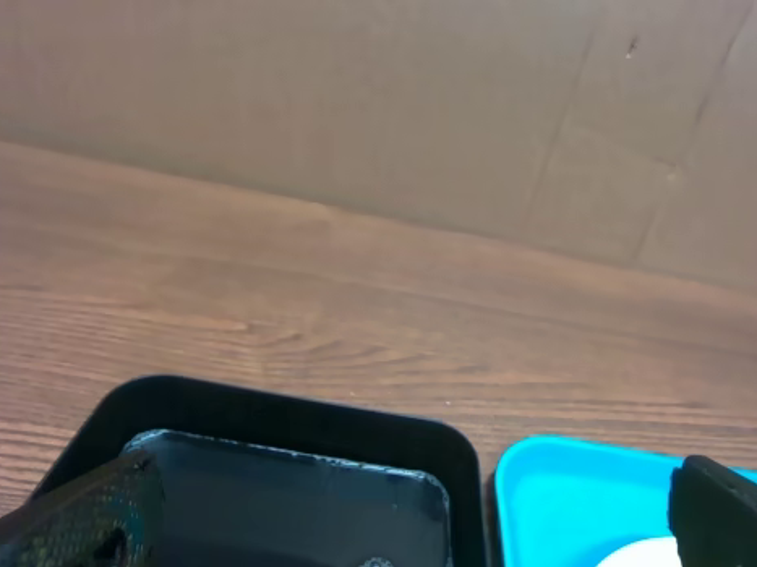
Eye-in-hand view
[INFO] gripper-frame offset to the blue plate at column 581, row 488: 10.0 cm right, 17.7 cm down and 16.5 cm forward
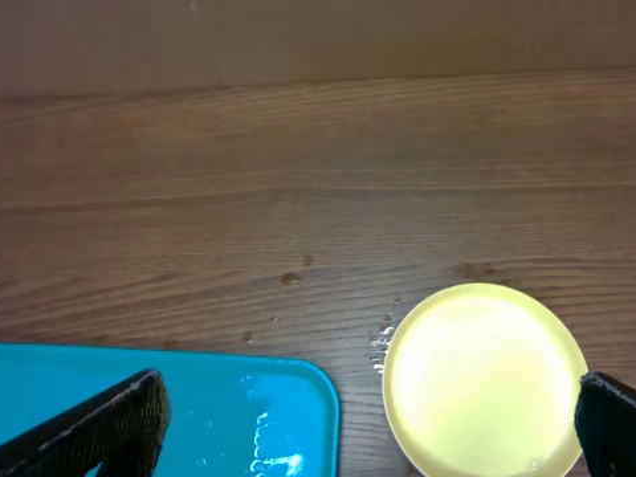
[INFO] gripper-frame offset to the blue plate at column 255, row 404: 11.2 cm left, 24.7 cm down and 23.5 cm forward
